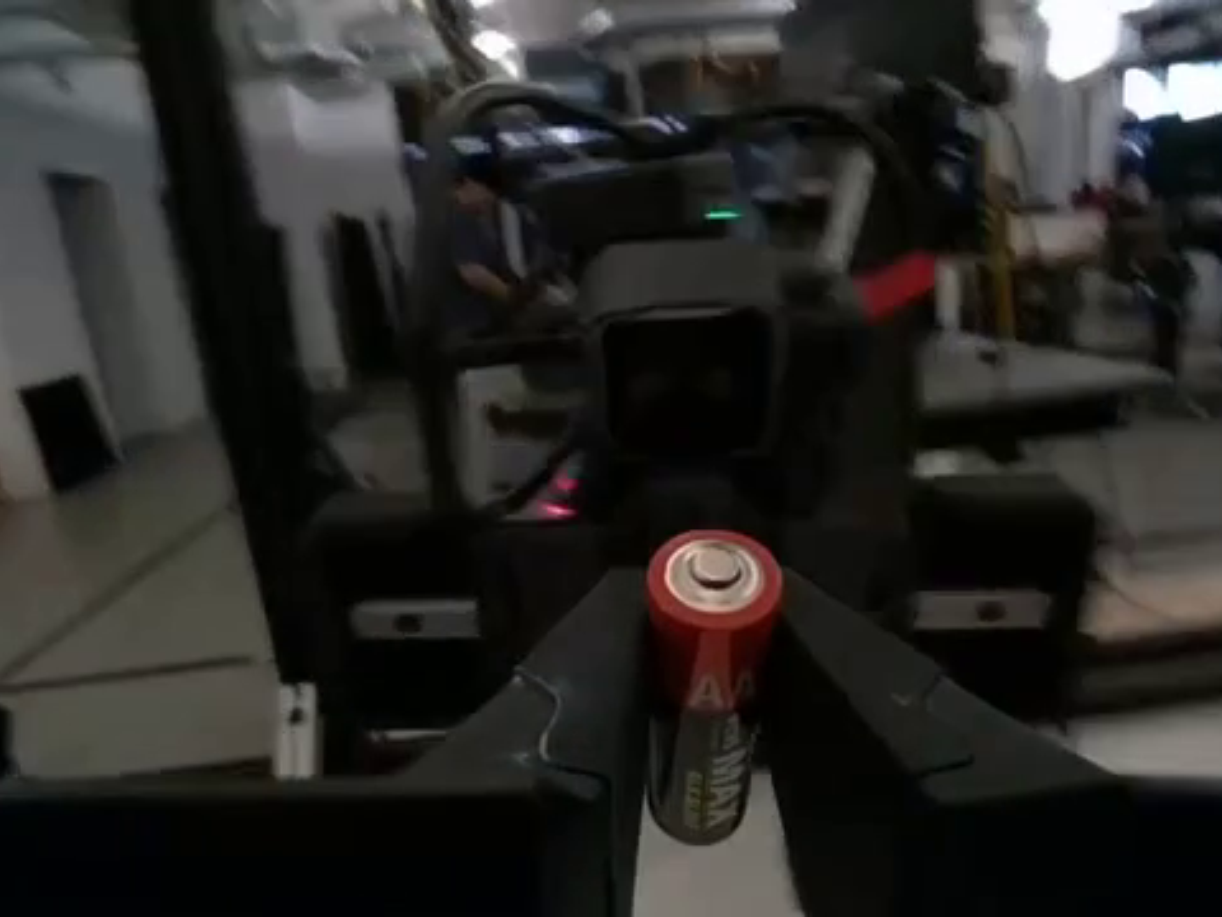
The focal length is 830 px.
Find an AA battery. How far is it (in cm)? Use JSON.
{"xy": [703, 681], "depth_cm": 8.7}
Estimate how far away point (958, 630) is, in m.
0.207
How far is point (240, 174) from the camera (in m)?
0.403
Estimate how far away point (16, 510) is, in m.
4.669
